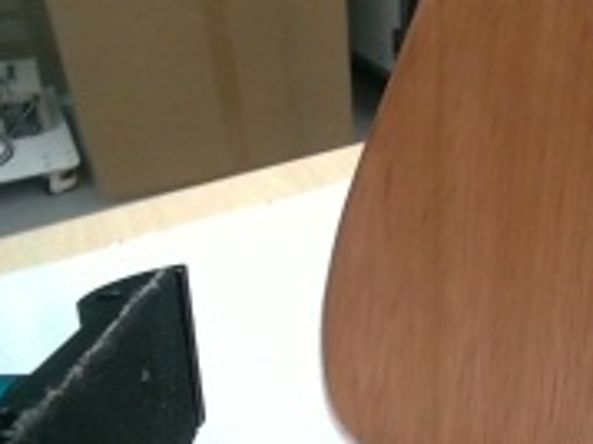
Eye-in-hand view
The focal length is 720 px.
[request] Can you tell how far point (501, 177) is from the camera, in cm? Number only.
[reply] 12.1
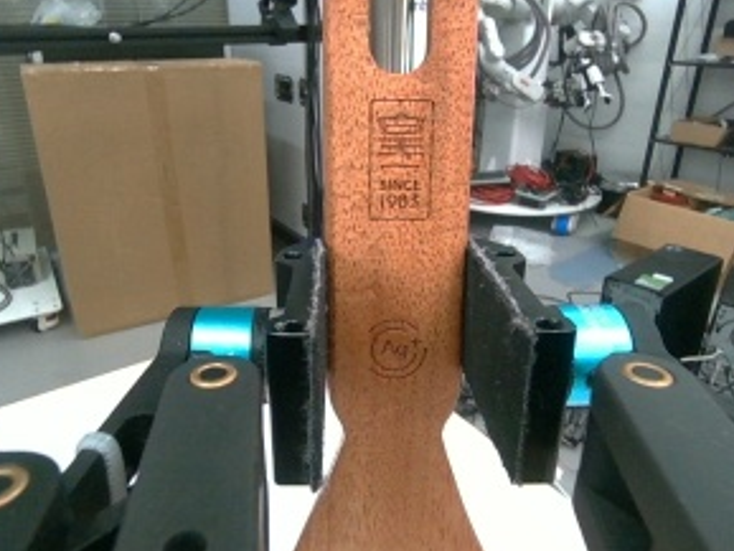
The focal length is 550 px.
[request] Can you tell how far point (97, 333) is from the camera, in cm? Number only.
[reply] 192.2
